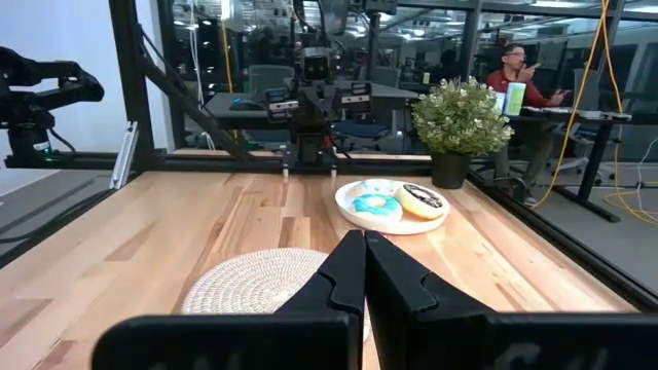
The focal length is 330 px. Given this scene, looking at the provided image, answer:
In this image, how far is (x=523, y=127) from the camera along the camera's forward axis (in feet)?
9.04

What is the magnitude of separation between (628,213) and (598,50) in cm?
137.2

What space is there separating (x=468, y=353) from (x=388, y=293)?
3.3cm

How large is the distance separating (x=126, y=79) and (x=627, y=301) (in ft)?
2.85

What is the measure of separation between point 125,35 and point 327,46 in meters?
0.40

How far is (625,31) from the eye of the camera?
3.21 metres

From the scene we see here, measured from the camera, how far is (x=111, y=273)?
382 mm

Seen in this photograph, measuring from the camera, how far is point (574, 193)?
112.71 inches

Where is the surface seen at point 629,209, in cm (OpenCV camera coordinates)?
(240.6, 18.5, 270.1)

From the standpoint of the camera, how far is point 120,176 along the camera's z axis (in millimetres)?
640

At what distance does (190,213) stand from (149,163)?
25.7 cm

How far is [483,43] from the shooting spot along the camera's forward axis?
3440 millimetres

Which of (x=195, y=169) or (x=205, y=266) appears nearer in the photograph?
(x=205, y=266)

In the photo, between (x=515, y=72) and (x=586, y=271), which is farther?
(x=515, y=72)

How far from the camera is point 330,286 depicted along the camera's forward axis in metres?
0.07

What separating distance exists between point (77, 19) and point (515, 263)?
335.7 cm

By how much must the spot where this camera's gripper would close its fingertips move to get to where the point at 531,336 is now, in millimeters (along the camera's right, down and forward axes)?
(10, -2, -74)

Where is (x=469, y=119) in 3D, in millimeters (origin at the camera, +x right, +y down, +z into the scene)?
(252, -125, 625)

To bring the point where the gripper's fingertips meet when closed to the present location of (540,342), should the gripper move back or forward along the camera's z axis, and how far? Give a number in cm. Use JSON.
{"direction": "back", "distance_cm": 7.4}

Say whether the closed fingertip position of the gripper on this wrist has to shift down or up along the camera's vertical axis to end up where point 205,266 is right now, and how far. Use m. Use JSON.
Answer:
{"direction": "down", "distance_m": 0.079}

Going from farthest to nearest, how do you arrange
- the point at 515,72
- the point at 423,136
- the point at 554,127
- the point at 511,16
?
the point at 511,16, the point at 554,127, the point at 515,72, the point at 423,136

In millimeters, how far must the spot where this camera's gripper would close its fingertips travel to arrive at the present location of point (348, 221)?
432

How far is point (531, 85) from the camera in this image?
2394 mm

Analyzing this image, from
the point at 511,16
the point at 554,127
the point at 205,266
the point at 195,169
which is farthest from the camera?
the point at 511,16

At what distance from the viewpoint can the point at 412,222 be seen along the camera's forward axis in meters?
0.52

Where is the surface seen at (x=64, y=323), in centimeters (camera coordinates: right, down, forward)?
(-25.2, 12.7, 30.7)
